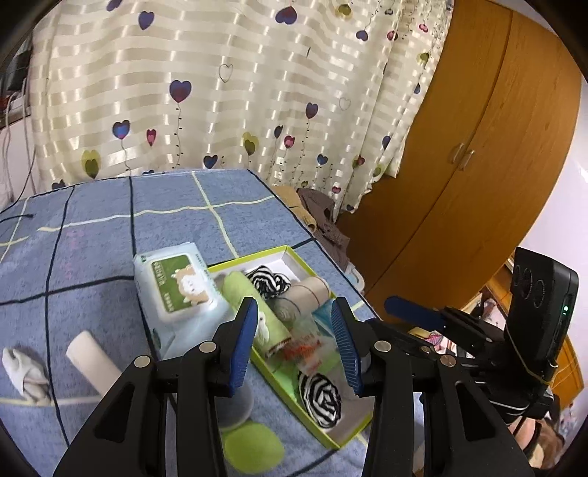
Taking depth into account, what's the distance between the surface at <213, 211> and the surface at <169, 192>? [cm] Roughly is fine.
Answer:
I get 12 cm.
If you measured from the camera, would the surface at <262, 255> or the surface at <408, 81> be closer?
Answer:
Going with the surface at <262, 255>.
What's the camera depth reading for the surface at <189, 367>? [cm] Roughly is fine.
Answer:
The camera is 6 cm from the surface at <189, 367>.
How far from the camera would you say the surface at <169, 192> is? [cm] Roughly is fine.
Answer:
Roughly 43 cm from the viewpoint.
